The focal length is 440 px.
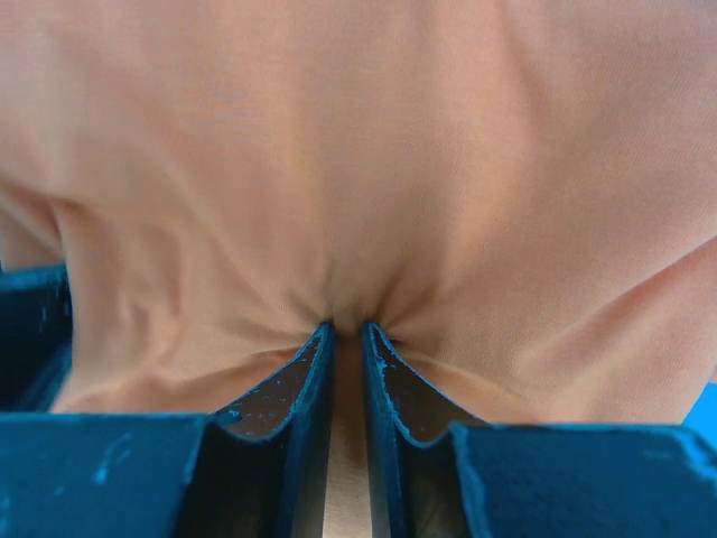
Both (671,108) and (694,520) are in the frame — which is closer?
(694,520)

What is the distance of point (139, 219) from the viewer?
14.2 centimetres

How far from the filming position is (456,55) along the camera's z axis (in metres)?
0.107

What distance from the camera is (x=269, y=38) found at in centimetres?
11.4

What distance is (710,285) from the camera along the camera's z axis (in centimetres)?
11.1

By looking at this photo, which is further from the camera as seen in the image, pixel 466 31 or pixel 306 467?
pixel 466 31

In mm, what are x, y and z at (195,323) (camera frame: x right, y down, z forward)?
(-55, 17, 147)

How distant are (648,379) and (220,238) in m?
0.129

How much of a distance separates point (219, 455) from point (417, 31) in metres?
0.107

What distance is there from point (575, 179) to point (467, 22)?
4.6cm

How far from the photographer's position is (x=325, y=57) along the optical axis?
11.3 cm

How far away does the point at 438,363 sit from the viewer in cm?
13.1

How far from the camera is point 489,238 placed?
0.391 feet

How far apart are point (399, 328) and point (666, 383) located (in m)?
0.074

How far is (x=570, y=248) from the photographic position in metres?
0.113

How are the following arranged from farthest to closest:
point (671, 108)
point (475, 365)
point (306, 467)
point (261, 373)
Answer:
point (261, 373) → point (475, 365) → point (671, 108) → point (306, 467)

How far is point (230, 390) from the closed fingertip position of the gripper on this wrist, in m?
0.046

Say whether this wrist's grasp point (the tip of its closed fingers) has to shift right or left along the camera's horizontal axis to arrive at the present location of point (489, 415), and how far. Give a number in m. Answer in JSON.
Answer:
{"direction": "right", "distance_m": 0.043}

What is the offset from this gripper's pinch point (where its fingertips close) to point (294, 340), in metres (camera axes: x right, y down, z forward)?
(-0.017, 0.002, -0.007)

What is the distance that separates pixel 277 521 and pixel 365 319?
0.081m

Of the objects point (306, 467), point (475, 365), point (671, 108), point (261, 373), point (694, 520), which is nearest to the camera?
point (694, 520)

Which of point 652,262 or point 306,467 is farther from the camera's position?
point 652,262

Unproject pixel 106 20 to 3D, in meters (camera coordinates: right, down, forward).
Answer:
(-0.070, -0.070, 0.121)

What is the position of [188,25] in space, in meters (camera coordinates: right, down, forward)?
(-0.046, -0.067, 0.117)

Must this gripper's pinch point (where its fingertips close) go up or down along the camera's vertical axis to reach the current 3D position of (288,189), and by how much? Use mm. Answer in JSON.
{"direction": "up", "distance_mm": 44}

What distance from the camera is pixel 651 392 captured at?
0.119 meters

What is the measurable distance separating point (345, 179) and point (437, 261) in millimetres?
34
